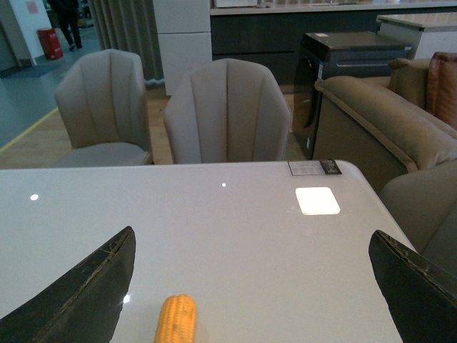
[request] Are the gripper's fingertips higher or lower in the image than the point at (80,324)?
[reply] Higher
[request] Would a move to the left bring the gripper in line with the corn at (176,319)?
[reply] Yes
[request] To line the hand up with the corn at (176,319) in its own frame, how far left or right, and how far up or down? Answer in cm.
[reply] 7.6 cm left, 27.4 cm down
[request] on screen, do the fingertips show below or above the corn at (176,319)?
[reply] Above
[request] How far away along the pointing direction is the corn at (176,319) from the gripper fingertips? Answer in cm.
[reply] 14.7 cm
